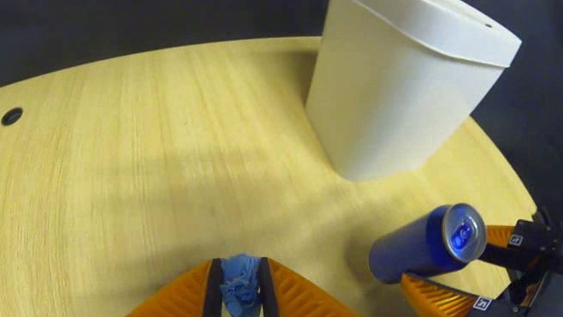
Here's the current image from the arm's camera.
Locate the desktop and estimate the distance from the camera (metres). Answer: (103, 176), 0.321 m
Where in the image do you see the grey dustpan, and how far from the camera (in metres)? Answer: not visible
Point (20, 163) — depth in metres? Just the number. Answer: 0.294
Locate the garbage bin and estimate the distance from the camera (metres). Answer: (394, 90), 0.242 m
What's the distance to point (433, 24) from the camera position in metres? Just the number. Answer: 0.176
Find a crumpled paper. Give the pixel, then the depth in metres. Answer: (240, 289), 0.118 m
